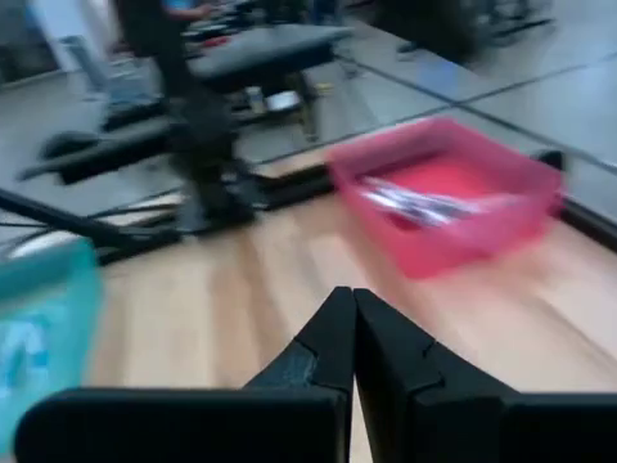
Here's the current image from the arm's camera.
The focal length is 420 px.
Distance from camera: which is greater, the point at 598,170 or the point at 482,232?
point at 598,170
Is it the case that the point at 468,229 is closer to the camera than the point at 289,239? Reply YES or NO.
YES.
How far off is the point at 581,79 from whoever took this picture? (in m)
2.949
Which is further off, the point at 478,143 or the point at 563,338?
point at 478,143
